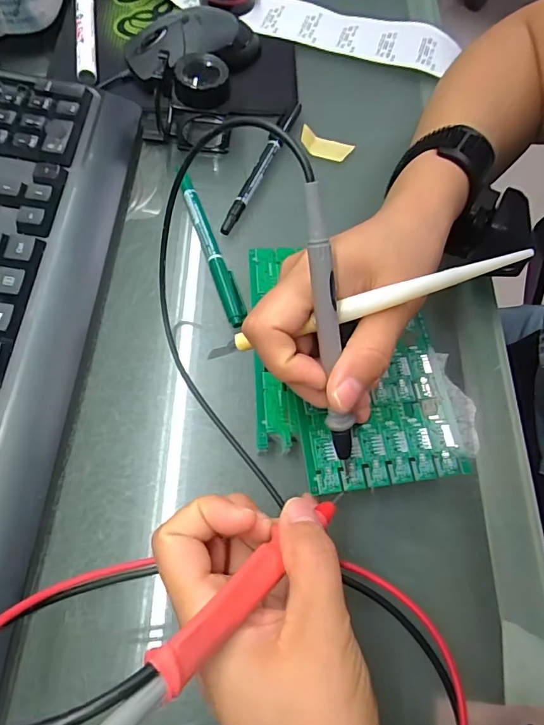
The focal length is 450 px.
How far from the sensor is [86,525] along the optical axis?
0.808ft

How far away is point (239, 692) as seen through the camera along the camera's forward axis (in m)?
0.150

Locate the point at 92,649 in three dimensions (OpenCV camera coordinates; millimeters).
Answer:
(-87, 139, 220)

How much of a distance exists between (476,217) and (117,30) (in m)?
0.367

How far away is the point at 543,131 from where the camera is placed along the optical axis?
0.333 meters

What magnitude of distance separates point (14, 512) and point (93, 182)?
22.2 centimetres

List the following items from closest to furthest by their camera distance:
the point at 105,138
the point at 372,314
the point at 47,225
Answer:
the point at 372,314 → the point at 47,225 → the point at 105,138

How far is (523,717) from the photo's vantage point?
0.726 feet

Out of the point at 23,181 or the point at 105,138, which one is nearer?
the point at 23,181

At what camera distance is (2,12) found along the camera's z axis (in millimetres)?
365

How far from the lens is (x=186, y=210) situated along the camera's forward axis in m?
0.320

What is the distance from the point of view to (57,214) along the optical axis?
29.9cm

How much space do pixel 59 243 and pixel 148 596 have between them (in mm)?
218

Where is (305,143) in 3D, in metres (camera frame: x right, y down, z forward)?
(0.027, -0.174, 0.361)

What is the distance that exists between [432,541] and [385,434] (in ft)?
0.220

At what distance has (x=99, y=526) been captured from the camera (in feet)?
0.807

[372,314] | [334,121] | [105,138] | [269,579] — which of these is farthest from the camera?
[334,121]

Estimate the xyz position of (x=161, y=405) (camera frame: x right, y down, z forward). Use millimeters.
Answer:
(-67, 26, 276)

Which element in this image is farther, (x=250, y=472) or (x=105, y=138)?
(x=105, y=138)

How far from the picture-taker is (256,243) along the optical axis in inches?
12.82

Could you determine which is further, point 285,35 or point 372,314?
point 285,35

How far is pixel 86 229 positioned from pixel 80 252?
19 millimetres

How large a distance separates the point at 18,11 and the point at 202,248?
0.266 meters
